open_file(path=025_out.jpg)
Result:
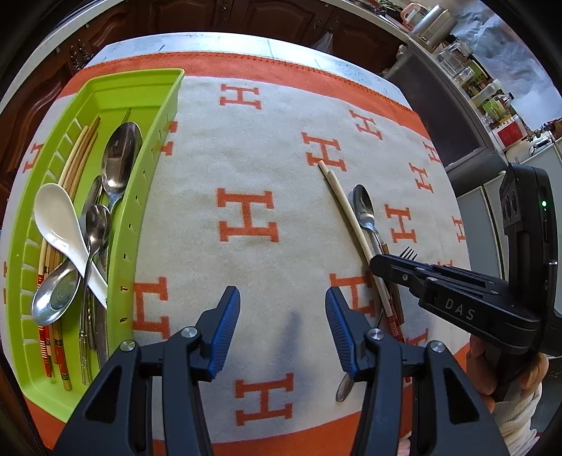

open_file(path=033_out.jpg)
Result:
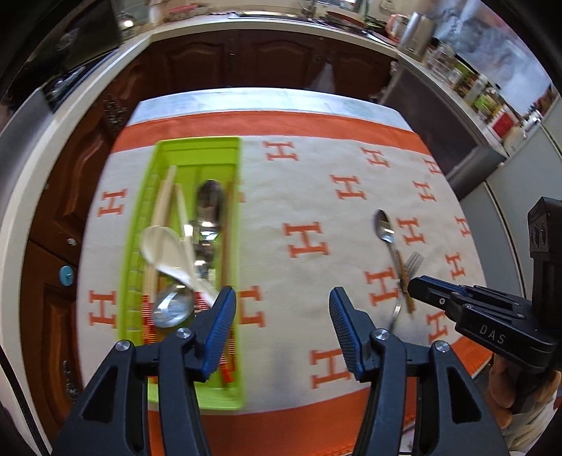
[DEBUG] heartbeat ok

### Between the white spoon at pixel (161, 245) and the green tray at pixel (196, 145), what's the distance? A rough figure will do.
around 140 millimetres

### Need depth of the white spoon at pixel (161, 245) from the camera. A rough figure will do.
around 202 millimetres

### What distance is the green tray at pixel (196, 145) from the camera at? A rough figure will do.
around 252 millimetres

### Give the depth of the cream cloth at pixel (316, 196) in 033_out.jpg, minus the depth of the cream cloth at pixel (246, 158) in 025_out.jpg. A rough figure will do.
102 millimetres

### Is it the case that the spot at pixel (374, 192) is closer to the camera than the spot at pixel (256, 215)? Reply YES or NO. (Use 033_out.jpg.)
NO

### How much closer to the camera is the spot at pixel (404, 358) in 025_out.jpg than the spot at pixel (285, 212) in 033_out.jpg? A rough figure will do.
207 millimetres

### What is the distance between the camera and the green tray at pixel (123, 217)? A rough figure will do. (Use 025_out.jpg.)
around 99 millimetres

